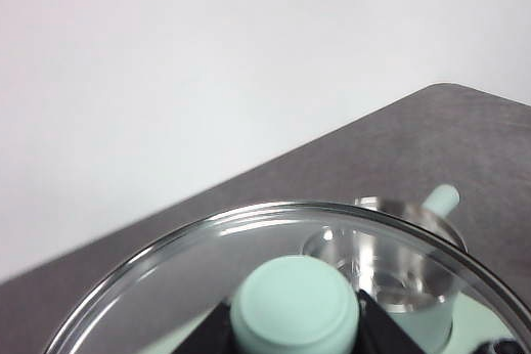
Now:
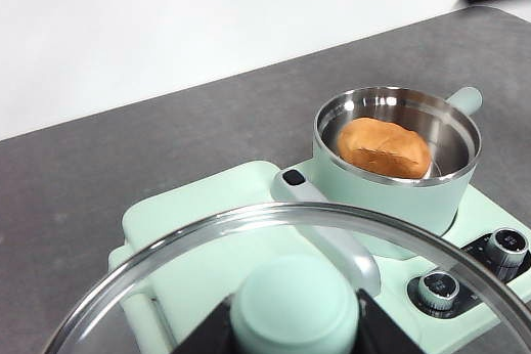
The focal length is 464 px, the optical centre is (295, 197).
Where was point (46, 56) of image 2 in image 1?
[25, 204]
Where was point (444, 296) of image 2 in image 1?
out of view
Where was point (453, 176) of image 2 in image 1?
[443, 295]
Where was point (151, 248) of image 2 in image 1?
moved
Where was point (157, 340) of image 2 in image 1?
out of view
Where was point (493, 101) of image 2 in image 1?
[469, 180]
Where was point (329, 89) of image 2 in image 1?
[308, 188]
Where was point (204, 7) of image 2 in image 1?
[177, 132]
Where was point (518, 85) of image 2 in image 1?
[489, 160]
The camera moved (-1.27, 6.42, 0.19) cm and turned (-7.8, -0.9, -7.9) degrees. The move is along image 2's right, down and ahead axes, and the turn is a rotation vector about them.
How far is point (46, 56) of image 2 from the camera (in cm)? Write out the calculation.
Same point in image 1: (25, 204)
Lens distortion: small
Corrected for the turn = (25, 204) rotated by (7.8, 0.9, 7.9) degrees = (37, 104)
Parallax in y = 104 - 56 = 48 px
Pixels from centre = 104 - 197 = -93 px
Depth = (focal length * move down - pixels from centre * move ahead) / parallax = (464 * 6.42 - (-93) * 0.19) / 48 = (2978.88 - (-17.67)) / 48 = 2996.55 / 48 = 62.4 cm
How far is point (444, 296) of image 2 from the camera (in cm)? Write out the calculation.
Same point in image 1: out of view, so can't triangulate
Depth by eye: about 38.6 cm
